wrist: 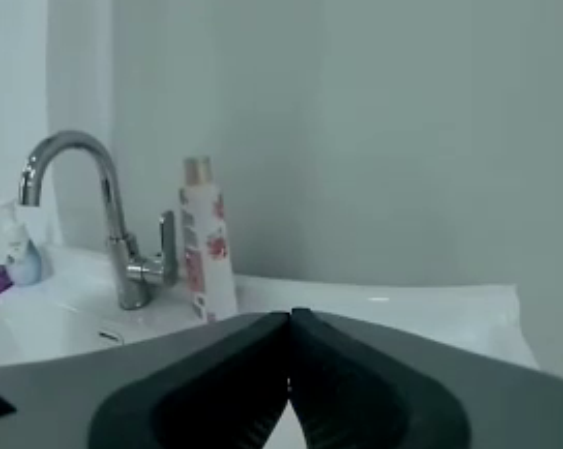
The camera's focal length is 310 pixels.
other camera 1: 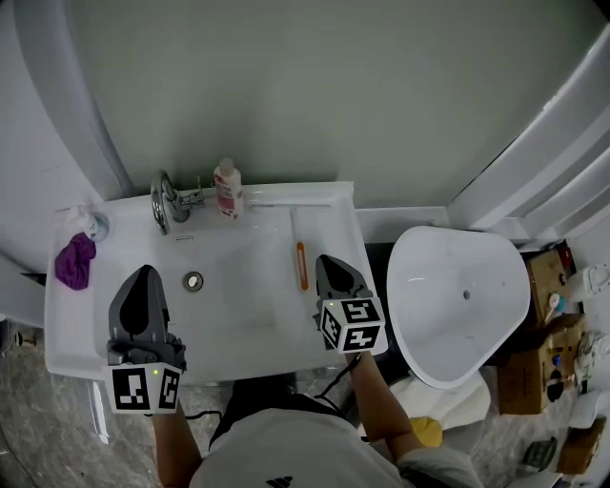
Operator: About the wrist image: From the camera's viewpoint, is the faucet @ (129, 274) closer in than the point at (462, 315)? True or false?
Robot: false
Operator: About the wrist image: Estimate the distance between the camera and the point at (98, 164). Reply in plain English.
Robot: Its depth is about 0.370 metres.
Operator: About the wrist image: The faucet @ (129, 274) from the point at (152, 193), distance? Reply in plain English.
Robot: Best guess: 0.288 metres.
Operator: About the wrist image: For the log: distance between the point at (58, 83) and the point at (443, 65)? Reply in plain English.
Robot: Around 0.709 metres.
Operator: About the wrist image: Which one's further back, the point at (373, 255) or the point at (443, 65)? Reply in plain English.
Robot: My answer is the point at (373, 255).
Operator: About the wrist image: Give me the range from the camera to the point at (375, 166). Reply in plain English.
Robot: I'd say 0.477 metres.
